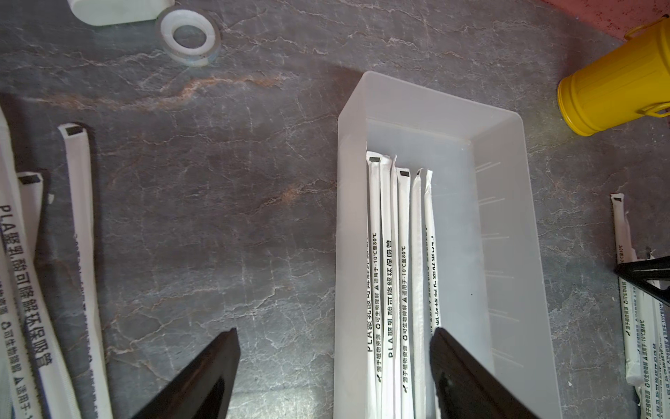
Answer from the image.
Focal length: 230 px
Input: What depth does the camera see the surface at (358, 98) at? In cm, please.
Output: 18.8
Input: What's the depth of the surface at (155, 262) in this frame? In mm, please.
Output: 166
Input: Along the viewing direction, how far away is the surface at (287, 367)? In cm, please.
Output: 18.0
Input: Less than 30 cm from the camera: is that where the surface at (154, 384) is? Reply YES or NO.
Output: YES
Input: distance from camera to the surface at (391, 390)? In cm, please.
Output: 19.2
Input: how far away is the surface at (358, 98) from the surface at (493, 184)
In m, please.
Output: 0.171
